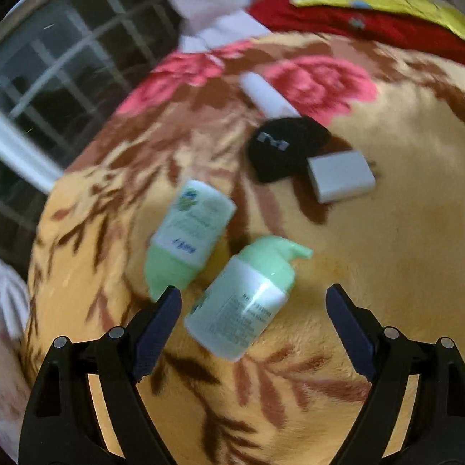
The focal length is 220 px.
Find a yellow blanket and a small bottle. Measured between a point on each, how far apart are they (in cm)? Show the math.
Yellow blanket: at (436, 250), depth ≈ 12.7 cm
Small bottle: at (252, 288), depth ≈ 12.8 cm
Offset across the image ≈ 14.5 cm
Depth offset = 12.8 - 12.7 = 0.1 cm
Distance = sqrt(offset across the image^2 + depth offset^2) = sqrt(14.5^2 + 0.1^2) = 14.5 cm
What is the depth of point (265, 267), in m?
0.132
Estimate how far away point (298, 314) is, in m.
0.152
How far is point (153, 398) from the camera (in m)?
0.136
